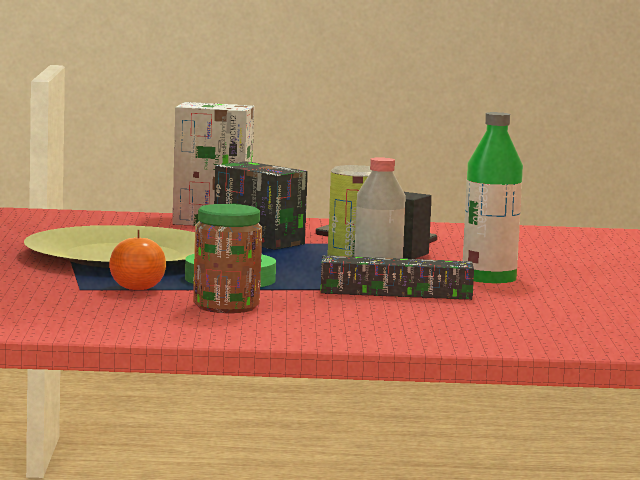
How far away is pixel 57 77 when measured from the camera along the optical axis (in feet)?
13.25

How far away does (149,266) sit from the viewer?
2.35m

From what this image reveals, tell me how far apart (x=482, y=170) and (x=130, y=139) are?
2.86m

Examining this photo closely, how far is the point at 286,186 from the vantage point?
2.66 m

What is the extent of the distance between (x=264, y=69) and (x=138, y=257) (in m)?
3.12

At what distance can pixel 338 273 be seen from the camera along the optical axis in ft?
7.86

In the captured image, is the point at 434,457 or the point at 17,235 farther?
the point at 434,457

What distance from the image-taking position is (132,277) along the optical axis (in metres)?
2.35

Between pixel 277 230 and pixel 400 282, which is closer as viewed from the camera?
pixel 400 282

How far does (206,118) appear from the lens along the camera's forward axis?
279.1 cm

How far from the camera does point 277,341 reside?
2161mm

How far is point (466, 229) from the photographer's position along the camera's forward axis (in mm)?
2518

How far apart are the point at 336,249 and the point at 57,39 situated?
2.68 meters

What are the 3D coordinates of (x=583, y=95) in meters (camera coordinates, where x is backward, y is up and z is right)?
(-6.027, 0.426, 0.777)

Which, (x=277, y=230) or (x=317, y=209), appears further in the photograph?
(x=317, y=209)

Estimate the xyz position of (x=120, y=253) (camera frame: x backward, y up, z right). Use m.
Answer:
(-2.358, -0.016, -0.230)

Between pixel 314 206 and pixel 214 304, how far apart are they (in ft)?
10.90
